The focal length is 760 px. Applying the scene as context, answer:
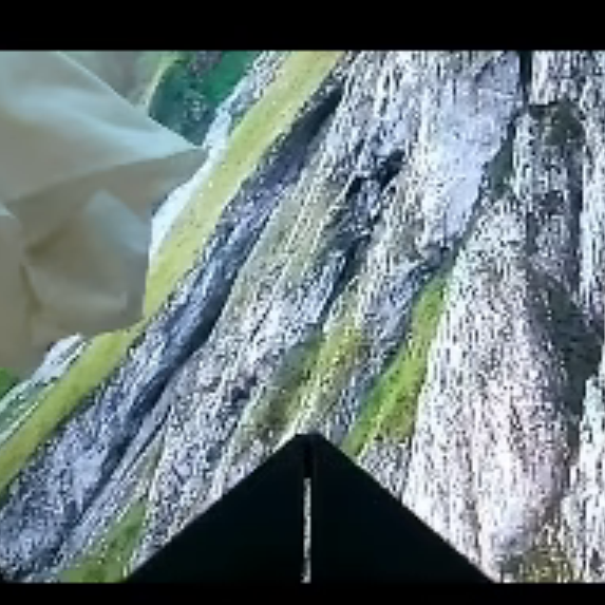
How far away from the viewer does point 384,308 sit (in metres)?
0.419

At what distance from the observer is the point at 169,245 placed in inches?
17.53

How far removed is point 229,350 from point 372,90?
16.6 cm

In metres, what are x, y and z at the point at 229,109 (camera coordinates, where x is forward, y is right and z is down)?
(0.436, -0.041, -0.110)

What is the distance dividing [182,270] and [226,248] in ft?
0.098

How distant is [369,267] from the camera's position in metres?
0.423

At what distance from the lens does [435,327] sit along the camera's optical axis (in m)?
0.412

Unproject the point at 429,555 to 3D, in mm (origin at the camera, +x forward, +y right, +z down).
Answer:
(103, 17, 35)

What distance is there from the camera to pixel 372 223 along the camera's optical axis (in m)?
0.424

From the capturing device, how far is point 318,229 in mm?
429

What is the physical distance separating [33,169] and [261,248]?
0.158 metres

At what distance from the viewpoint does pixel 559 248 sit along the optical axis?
40.3cm

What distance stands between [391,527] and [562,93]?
1.163 ft

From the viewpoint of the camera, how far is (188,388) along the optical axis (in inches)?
17.41

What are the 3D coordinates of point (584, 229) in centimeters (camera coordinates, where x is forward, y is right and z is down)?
(40.2, 14.8, -3.8)

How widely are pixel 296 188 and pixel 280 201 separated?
11 mm

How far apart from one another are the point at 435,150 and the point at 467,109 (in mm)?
28

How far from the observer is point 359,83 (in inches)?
16.71
